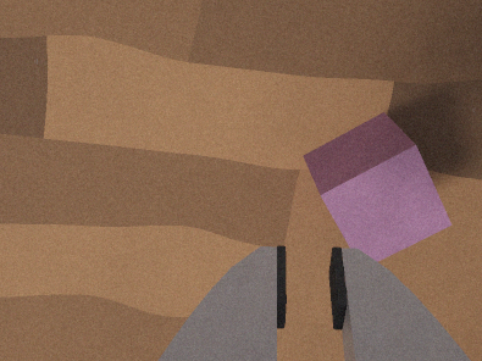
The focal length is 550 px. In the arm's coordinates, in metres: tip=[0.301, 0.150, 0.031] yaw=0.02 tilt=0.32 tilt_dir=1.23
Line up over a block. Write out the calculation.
Block: pixel (377, 188)
Going straight down, the gripper lands at: (261, 114)
Gap right in the image ≈ 0.042 m
Gap up in the image ≈ -0.018 m
Image right, in the arm's axes = (cos(yaw), sin(yaw)) = (cos(0.02), sin(0.02)) = (1.000, 0.020)
Image up, in the arm's axes = (-sin(yaw), cos(yaw)) = (-0.020, 1.000)
Move = gap right × image right + gap up × image up = 0.042 × (1.000, 0.020) + (-0.018) × (-0.020, 1.000) = (0.042, -0.017) m
Target = tip + move = (0.301, 0.150) + (0.042, -0.017) = (0.343, 0.133) m
Distance to move = √(0.042² + (-0.017)²) = 0.045 m
Lined up before the move (within 0.02 m)? 0.045 ≥ 0.02, so no
